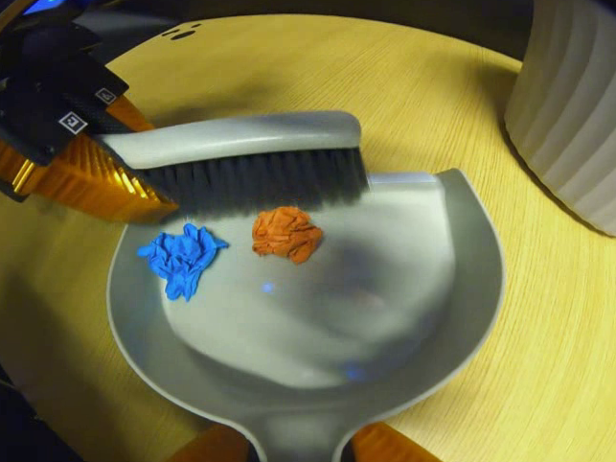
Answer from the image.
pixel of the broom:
(249, 159)
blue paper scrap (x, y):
(181, 254)
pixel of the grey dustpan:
(346, 309)
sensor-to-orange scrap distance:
16.3 centimeters
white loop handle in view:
No
